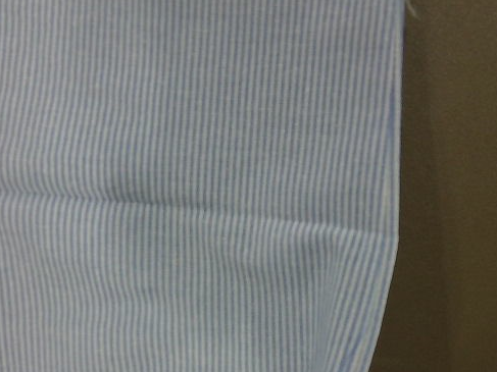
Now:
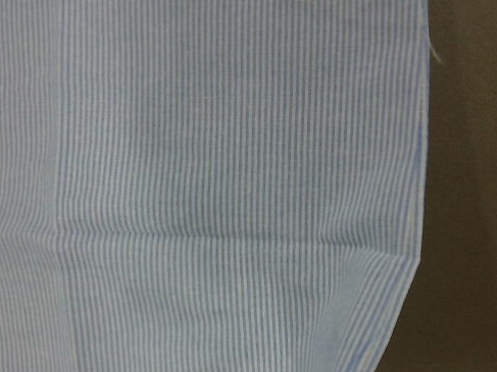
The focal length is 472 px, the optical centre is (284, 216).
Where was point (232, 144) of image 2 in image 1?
[172, 96]
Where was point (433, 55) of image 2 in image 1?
[408, 9]
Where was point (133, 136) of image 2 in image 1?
[57, 81]
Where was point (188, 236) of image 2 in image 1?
[118, 202]
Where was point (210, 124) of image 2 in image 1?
[149, 73]
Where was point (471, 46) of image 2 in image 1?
out of view
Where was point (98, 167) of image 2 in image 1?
[15, 116]
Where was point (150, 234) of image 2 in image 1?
[72, 197]
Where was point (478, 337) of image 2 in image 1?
[440, 330]
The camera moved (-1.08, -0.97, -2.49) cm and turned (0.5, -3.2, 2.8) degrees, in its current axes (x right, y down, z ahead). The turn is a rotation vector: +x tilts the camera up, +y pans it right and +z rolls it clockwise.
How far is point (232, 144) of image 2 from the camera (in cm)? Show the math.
In image 1: (172, 96)
Lens distortion: small
Without the rotation = (172, 96) rotated by (-0.5, 3.2, -2.8) degrees = (194, 107)
Parallax in x = 194 - 232 = -38 px
Pixels from centre = 194 - 284 = -90 px
Depth = (focal length * move right - pixels from centre * move ahead) / parallax = (472 * (-1.08) - (-90) * (-2.49)) / (-38) = (-509.76 - 224.1) / (-38) = -733.86 / (-38) = 19.3 cm
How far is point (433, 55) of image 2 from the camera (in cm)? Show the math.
In image 1: (408, 9)
Lens distortion: small
Without the rotation = (408, 9) rotated by (-0.5, 3.2, -2.8) degrees = (426, 4)
Parallax in y = 4 - 55 = -51 px
Pixels from centre = 4 - 216 = -212 px
Depth = (focal length * move down - pixels from centre * move ahead) / parallax = (472 * (-0.97) - (-212) * (-2.49)) / (-51) = (-457.84 - 527.88) / (-51) = -985.72 / (-51) = 19.3 cm
